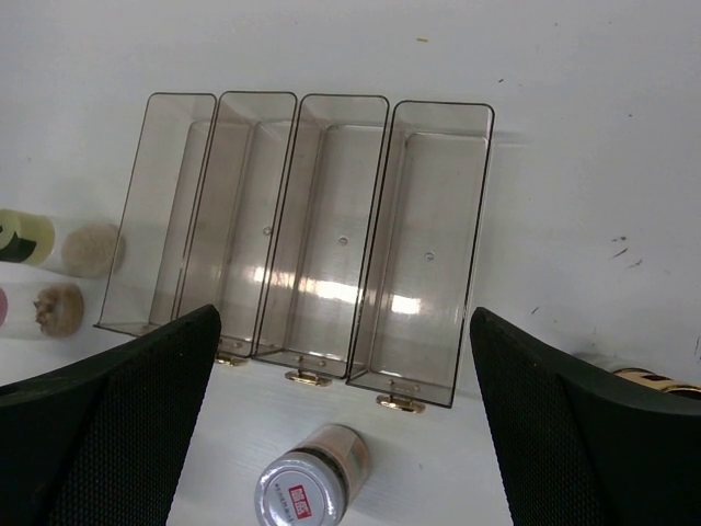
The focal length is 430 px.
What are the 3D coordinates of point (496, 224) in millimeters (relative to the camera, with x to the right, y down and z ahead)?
(117, -31, 368)

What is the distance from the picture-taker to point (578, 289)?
13.55 inches

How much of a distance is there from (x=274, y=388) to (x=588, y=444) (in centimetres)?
36.1

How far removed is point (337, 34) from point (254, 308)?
285 mm

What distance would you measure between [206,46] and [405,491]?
1.605ft

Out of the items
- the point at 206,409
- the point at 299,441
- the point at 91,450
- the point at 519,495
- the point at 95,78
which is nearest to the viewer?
the point at 91,450

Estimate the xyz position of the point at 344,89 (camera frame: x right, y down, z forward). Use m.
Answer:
(-0.016, -0.167, 0.420)

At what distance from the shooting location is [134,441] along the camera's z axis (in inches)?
3.74

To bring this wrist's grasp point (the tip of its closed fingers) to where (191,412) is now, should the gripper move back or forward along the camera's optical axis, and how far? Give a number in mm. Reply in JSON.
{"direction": "back", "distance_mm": 24}

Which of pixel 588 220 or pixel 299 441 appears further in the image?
pixel 299 441

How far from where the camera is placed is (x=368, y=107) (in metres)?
0.375

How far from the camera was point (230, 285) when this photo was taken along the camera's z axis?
0.425 metres

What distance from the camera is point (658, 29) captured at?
1.157ft

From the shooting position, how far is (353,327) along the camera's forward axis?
0.372 m

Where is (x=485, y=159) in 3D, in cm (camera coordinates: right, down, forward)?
(11.0, -8.8, 37.6)

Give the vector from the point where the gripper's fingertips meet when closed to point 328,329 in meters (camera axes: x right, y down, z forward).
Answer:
(-0.024, 0.044, 0.245)

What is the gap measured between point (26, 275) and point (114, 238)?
135 mm

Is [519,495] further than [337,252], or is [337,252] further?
[337,252]

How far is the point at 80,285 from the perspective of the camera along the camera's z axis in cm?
47.3

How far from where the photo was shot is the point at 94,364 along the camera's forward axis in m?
0.092

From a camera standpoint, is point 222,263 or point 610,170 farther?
point 222,263

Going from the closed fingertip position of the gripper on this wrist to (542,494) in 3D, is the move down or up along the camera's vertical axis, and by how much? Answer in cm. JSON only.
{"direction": "down", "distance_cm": 3.0}

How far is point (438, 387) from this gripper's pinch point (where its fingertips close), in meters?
0.241

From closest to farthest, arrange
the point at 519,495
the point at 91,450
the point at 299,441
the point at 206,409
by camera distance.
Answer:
the point at 91,450
the point at 519,495
the point at 299,441
the point at 206,409

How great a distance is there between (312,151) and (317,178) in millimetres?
28

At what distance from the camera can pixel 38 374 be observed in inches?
18.67

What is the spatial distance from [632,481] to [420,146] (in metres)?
0.359
